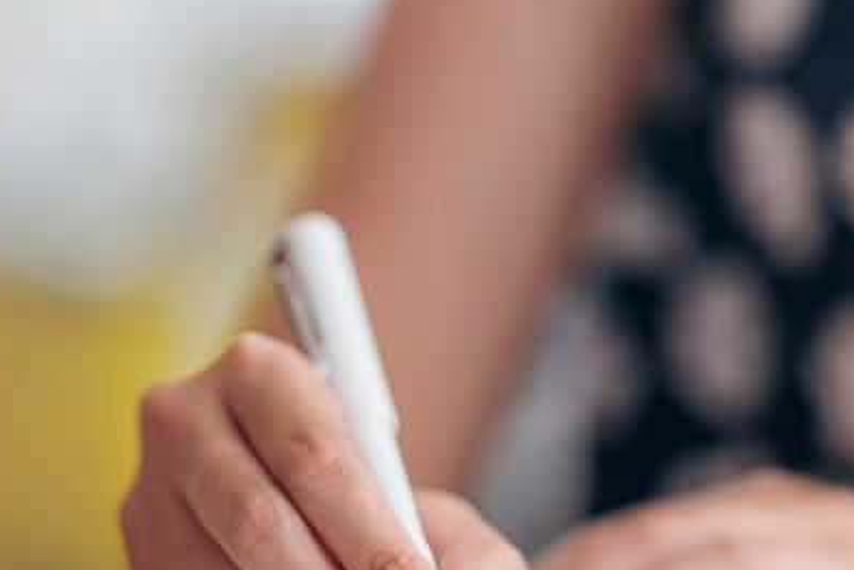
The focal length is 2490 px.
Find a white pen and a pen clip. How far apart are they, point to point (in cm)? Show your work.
White pen: at (360, 402), depth ≈ 58.9 cm
Pen clip: at (300, 313), depth ≈ 61.1 cm
Offset in the image plane ≈ 2.7 cm
Depth offset = 61.1 - 58.9 = 2.2 cm
Distance = sqrt(offset in the image plane^2 + depth offset^2) = sqrt(2.7^2 + 2.2^2) = 3.5 cm
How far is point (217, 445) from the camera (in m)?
0.58
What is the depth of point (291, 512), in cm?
55.7
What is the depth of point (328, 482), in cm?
55.3
